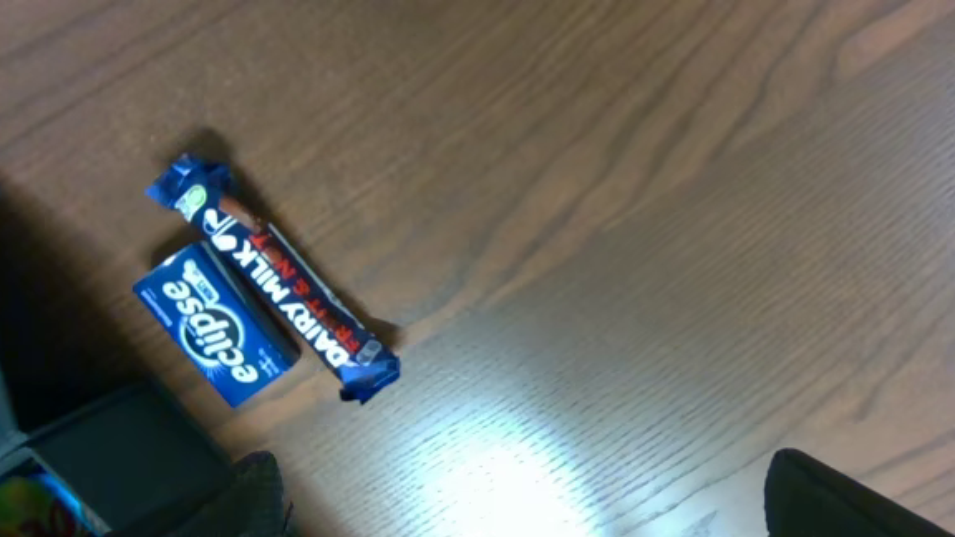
**The blue Eclipse box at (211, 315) — left of the gripper or not?
(A) Yes (B) No**
A

**The blue Eclipse box: how far in front of the fingers, along the direction the hand points?
(A) 33 millimetres (B) 74 millimetres (C) 161 millimetres**
C

